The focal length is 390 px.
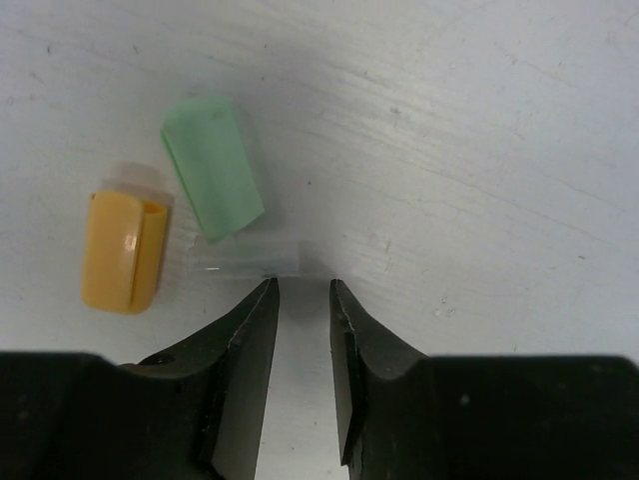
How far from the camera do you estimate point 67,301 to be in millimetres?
145

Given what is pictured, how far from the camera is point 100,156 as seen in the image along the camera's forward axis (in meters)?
0.13

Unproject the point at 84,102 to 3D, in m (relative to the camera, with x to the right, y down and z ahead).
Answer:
(-0.074, -0.045, 0.122)

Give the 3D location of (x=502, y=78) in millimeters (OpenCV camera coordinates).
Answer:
(62, -57, 131)

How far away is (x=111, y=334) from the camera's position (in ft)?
0.49

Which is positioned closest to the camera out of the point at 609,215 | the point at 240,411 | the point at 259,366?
the point at 240,411

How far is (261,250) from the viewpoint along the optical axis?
5.70 inches

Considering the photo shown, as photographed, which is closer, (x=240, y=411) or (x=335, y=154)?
(x=240, y=411)

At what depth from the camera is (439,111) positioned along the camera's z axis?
0.438ft

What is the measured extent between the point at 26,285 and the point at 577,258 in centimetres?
21.4

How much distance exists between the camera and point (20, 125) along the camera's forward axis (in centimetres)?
12.3

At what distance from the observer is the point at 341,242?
5.78 inches

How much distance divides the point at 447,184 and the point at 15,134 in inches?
5.74

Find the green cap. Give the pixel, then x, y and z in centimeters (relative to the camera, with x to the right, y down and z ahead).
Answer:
(212, 165), at (-3.2, -2.4, 11.6)

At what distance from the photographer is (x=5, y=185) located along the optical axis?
0.13 meters

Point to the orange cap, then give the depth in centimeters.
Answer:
(124, 250), 12.3 centimeters

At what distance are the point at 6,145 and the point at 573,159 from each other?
0.20 metres

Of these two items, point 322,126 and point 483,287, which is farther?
point 483,287

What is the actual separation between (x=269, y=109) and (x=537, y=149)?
0.10 meters
